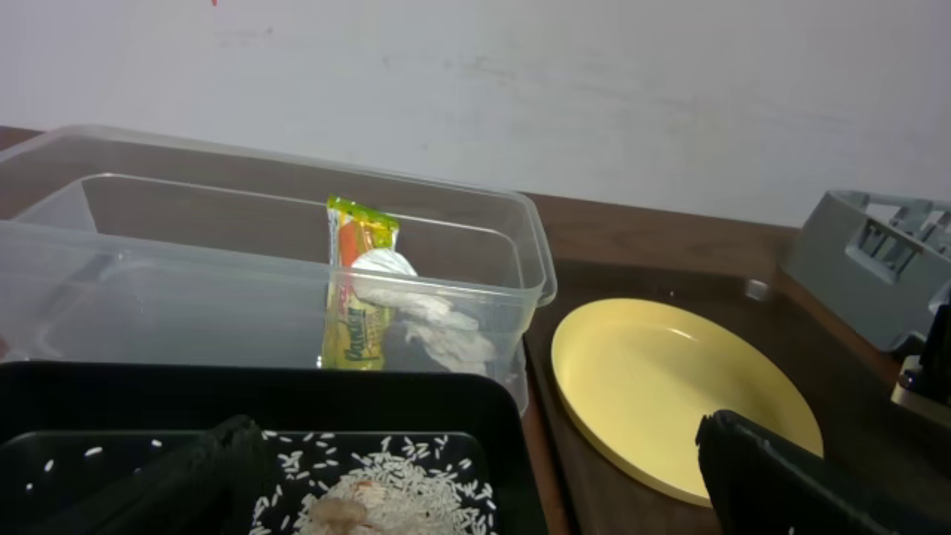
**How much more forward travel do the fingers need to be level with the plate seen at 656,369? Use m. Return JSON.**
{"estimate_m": 0.226}

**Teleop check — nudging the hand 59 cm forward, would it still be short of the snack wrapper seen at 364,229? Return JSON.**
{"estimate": false}

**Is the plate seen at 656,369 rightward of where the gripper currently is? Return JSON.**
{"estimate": true}

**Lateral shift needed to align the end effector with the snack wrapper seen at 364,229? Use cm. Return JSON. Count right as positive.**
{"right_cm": -8.1}

